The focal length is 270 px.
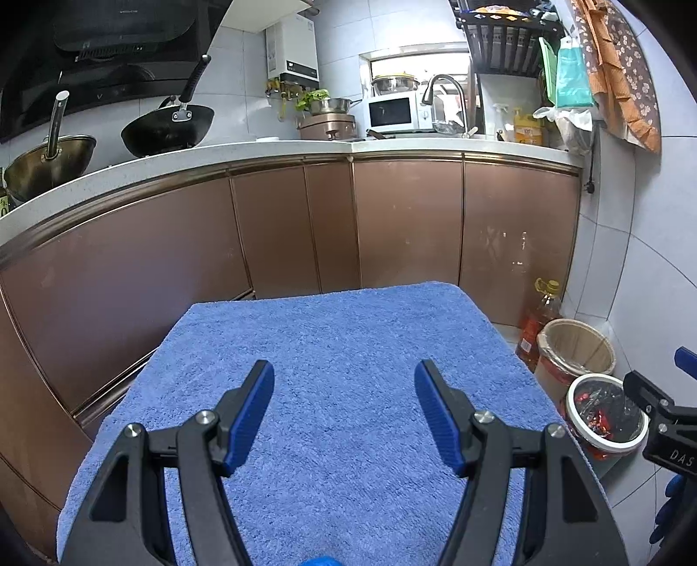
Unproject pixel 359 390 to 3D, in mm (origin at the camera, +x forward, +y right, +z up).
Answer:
(308, 17, -116)

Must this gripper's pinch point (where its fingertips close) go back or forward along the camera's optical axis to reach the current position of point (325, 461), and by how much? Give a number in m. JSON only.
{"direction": "forward", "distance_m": 0.093}

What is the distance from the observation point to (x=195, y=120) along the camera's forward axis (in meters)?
0.566

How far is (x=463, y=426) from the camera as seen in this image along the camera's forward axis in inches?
2.73

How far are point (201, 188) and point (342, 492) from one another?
602 millimetres

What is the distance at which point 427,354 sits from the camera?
0.352m

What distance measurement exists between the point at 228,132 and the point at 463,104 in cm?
116.0

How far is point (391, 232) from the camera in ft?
3.495

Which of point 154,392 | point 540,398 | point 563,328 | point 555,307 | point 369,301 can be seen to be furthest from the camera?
point 555,307

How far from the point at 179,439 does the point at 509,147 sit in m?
1.012

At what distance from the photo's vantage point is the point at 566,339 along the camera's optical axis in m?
0.651

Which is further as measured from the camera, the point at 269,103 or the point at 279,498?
the point at 269,103

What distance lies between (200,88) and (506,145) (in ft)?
4.231

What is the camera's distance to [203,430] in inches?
2.56

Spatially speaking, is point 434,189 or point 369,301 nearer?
point 369,301

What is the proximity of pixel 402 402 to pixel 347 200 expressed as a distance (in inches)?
35.73

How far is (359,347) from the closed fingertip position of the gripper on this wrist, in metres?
0.253

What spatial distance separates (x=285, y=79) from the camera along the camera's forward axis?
1109 mm

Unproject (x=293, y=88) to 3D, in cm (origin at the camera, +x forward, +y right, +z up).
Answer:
(122.4, -30.4, 121.2)

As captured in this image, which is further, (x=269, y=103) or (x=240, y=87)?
(x=269, y=103)

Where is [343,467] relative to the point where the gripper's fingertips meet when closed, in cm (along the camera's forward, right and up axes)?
(8.5, -0.1, -13.1)

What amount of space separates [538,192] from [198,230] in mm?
1027

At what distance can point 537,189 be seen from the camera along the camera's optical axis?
696 millimetres

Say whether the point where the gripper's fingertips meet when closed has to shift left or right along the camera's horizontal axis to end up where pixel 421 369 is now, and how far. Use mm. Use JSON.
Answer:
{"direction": "right", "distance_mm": 32}

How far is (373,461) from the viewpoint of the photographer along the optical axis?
0.220m

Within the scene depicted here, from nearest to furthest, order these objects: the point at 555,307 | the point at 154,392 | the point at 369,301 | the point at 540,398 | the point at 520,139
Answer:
the point at 540,398, the point at 154,392, the point at 369,301, the point at 555,307, the point at 520,139

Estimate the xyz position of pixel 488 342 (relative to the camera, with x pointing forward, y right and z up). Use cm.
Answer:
(35.1, 21.3, -7.3)
